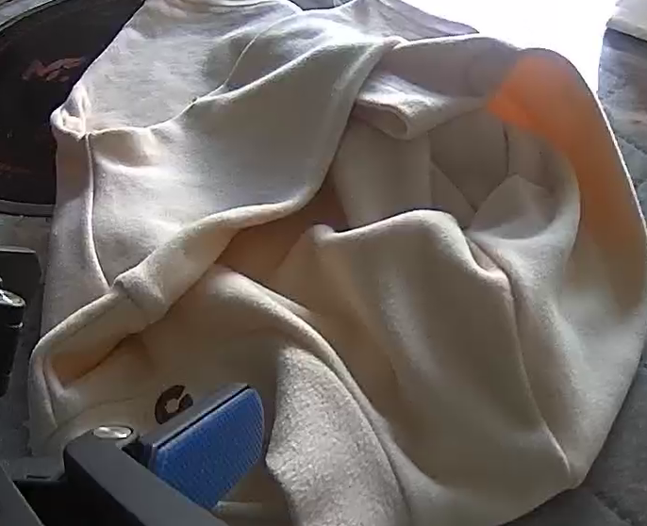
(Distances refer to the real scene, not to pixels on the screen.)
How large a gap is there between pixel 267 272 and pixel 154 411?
0.067 metres

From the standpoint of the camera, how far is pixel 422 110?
10.29 inches

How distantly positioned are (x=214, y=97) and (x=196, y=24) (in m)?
0.103

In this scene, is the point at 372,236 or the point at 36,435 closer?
the point at 36,435

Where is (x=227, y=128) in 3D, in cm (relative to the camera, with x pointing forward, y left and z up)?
(31.1, 4.4, 5.9)

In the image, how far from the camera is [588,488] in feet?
0.659

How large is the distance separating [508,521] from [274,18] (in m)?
0.302

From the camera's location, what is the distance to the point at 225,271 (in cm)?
23.3

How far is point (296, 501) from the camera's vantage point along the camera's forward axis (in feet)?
0.564

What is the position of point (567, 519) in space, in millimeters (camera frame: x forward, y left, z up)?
(194, -71, -80)

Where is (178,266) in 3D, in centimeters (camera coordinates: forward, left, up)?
(22.0, 4.6, -0.1)

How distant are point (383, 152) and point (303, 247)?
0.168 feet

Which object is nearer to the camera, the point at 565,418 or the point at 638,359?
the point at 565,418

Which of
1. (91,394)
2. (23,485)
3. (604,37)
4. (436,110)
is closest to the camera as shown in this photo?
(23,485)

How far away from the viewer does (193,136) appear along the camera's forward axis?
0.320 metres

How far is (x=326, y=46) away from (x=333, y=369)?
0.162 metres

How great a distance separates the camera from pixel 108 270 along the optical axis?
0.246 m

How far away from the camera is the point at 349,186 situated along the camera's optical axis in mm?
264

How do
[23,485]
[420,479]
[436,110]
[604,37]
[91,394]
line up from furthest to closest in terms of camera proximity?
1. [604,37]
2. [436,110]
3. [91,394]
4. [420,479]
5. [23,485]

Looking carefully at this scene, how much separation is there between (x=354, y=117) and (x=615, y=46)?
0.718 ft

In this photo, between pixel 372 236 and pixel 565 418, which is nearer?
pixel 565 418

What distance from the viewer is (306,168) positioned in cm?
27.2

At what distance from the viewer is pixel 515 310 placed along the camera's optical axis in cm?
20.4
